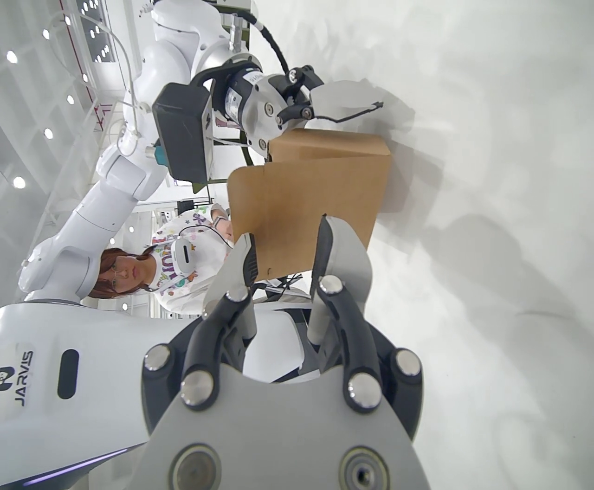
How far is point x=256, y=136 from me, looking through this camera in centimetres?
From where the picture was taken, point x=256, y=136 is about 23.8 centimeters away.
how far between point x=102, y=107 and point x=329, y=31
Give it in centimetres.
distance from point x=102, y=107 to point x=329, y=31 is roughly 817.9 centimeters
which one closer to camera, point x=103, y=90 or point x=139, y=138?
When point x=103, y=90 and point x=139, y=138 are compared by distance to the camera, the closer is point x=139, y=138.
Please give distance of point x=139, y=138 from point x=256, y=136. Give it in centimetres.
The direct distance between point x=139, y=138 and point x=256, y=136 works out to 22.0 centimeters.
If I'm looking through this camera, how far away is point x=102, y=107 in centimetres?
The range from the camera to point x=102, y=107 is 567.9 centimeters.
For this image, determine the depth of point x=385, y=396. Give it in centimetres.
The image puts point x=385, y=396 at a depth of 6.1 centimeters.
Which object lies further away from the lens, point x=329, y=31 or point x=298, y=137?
Measured from the camera, the farther of point x=329, y=31 and point x=298, y=137 is point x=329, y=31.
